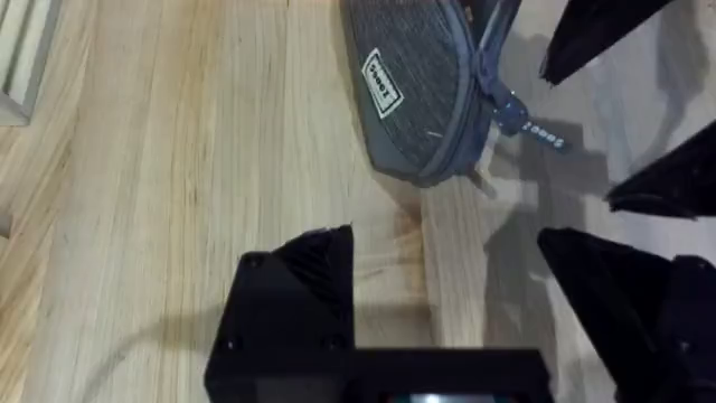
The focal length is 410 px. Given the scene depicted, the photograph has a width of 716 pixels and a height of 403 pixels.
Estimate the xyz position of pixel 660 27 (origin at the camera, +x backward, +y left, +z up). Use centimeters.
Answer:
(-32.8, -24.6, 14.4)

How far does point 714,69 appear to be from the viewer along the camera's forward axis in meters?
0.32

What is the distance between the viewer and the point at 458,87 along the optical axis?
20.5 cm

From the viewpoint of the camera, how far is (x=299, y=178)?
269 millimetres

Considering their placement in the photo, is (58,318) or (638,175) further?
(58,318)

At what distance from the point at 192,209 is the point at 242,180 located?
0.04m

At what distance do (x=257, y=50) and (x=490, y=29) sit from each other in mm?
169

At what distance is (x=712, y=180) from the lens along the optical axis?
0.14m

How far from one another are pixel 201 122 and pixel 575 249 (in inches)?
9.24

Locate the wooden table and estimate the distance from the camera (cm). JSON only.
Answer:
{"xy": [168, 168], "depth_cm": 26.5}

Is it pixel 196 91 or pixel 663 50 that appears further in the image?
pixel 663 50

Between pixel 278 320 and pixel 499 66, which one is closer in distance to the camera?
pixel 278 320

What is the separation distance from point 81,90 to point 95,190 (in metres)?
0.07

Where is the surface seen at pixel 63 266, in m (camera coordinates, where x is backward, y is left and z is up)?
(-0.242, 0.174, -0.036)

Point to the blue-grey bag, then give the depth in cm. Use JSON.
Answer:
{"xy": [416, 86], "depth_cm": 22.8}

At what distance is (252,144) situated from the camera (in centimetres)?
27.4

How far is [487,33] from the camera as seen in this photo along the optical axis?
199 millimetres

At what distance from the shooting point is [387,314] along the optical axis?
0.25 metres

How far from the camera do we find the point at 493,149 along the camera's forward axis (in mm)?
285
